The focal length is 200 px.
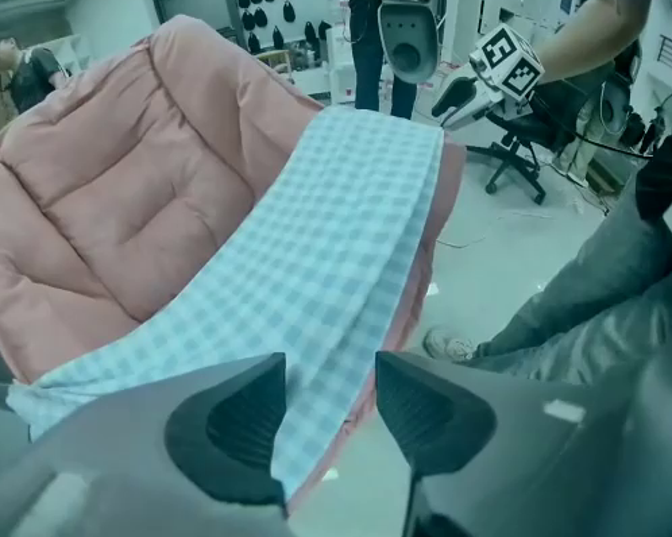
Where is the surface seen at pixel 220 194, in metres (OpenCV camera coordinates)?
(-0.239, -0.150, 0.369)

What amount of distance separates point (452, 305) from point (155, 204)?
0.947 m

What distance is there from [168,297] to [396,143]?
46.2 cm

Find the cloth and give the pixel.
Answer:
[325, 252]

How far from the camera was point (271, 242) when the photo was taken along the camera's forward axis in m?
0.222

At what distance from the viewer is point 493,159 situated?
1.217 metres

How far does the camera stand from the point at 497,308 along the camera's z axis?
2.303ft

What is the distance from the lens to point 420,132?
0.732 ft

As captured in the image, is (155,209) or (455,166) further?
(155,209)

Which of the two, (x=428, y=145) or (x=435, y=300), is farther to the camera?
(x=435, y=300)

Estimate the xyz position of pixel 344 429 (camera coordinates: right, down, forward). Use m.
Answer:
(0.013, 0.216, 0.236)

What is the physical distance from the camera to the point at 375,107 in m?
1.245

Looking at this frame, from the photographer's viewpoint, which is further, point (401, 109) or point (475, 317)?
point (401, 109)

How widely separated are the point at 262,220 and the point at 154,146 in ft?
1.106

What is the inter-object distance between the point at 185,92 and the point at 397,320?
0.582 meters

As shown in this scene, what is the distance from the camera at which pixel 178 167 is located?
12.55 inches

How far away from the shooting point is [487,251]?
832mm

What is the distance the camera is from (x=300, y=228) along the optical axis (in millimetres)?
221
